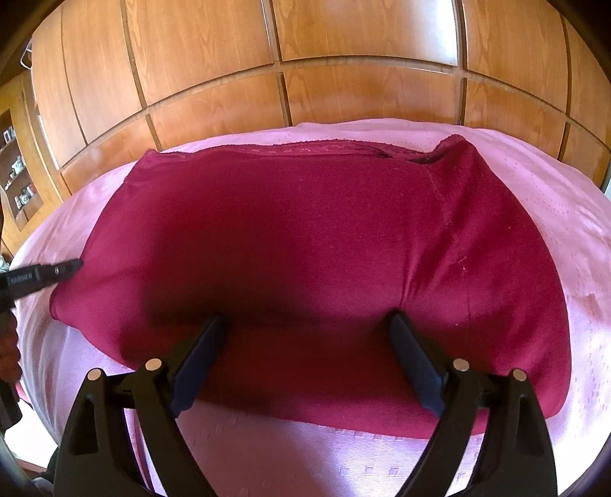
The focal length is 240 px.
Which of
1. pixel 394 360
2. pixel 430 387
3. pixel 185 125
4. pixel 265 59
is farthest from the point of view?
pixel 185 125

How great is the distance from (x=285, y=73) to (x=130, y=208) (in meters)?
0.418

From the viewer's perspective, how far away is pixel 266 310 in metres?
0.117

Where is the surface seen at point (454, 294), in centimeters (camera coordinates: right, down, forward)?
(8.1, 2.0, 10.7)

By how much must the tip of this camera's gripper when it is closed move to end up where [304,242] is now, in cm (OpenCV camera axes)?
(0.0, -4.4, 0.2)

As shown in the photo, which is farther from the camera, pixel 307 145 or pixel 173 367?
pixel 307 145

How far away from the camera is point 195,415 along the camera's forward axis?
0.093 meters

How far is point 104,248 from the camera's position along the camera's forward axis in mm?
159

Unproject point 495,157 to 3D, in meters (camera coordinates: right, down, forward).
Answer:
(0.298, -0.154, 0.251)

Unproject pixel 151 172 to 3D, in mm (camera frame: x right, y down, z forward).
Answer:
(-188, -104, 234)

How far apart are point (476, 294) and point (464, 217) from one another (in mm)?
54

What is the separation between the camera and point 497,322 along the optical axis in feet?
0.309

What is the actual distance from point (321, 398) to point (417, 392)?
0.135 feet

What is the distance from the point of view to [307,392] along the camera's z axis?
9.1cm

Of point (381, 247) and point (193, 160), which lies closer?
point (381, 247)

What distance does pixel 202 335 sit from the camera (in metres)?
0.090

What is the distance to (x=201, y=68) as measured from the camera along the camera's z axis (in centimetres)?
38.4

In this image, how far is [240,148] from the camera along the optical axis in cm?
24.1

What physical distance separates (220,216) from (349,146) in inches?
5.91

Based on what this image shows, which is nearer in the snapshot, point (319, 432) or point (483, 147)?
point (319, 432)

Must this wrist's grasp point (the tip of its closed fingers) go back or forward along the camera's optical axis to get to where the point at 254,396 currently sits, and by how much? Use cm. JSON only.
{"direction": "back", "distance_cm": 3.6}

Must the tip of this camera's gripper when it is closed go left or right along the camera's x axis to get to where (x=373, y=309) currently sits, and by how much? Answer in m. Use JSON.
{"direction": "right", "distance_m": 0.034}

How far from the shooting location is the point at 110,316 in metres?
0.122

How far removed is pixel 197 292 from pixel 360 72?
1.623 feet

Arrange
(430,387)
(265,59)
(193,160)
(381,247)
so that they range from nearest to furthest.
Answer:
(430,387) → (381,247) → (193,160) → (265,59)

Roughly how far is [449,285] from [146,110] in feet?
2.520

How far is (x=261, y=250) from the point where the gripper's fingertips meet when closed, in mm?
47
